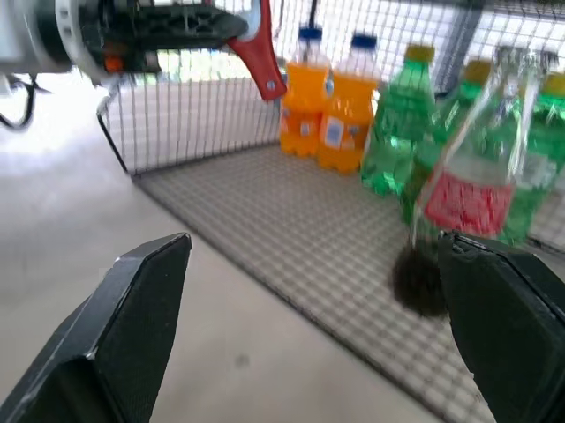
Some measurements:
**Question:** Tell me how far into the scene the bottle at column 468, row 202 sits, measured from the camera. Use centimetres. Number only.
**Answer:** 21.0

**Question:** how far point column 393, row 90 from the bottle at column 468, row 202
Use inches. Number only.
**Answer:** 7.4

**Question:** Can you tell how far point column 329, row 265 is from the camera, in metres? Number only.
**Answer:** 0.287

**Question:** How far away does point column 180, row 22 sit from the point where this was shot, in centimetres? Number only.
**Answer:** 21.9

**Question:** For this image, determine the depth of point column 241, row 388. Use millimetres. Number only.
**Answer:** 183

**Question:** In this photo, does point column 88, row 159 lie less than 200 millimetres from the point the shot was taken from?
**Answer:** no

